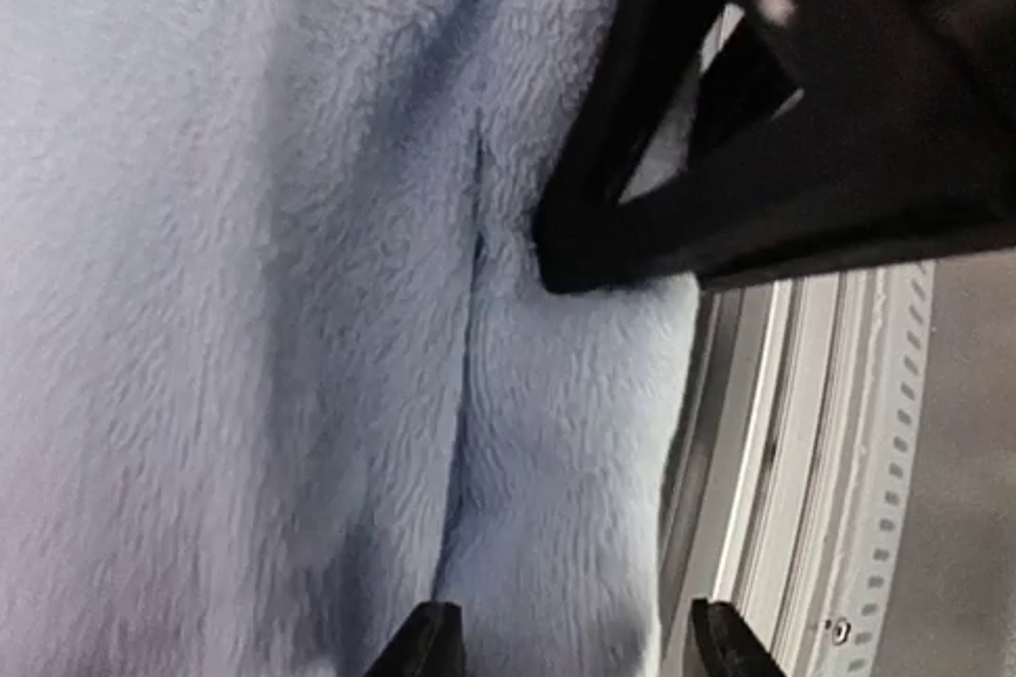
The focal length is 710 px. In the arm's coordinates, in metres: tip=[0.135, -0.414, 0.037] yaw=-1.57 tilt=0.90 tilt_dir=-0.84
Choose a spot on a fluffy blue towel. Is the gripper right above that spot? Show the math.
Fluffy blue towel: pixel (256, 391)
Going straight down, the gripper lands at: (569, 630)
Gap right in the image ≈ -0.035 m
Gap up in the image ≈ 0.034 m
Image right, in the arm's axes = (cos(yaw), sin(yaw)) = (cos(-1.57), sin(-1.57)) = (0.001, -1.000)
Image up, in the arm's axes = (-sin(yaw), cos(yaw)) = (1.000, 0.001)
Move = gap right × image right + gap up × image up = -0.035 × (0.001, -1.000) + 0.034 × (1.000, 0.001) = (0.034, 0.035) m
New position = tip + move = (0.135, -0.414) + (0.034, 0.035) = (0.169, -0.379) m
Distance to move = √(0.034² + 0.035²) = 0.049 m
Lined up (within 0.02 m)? 0.049 ≥ 0.02, so no
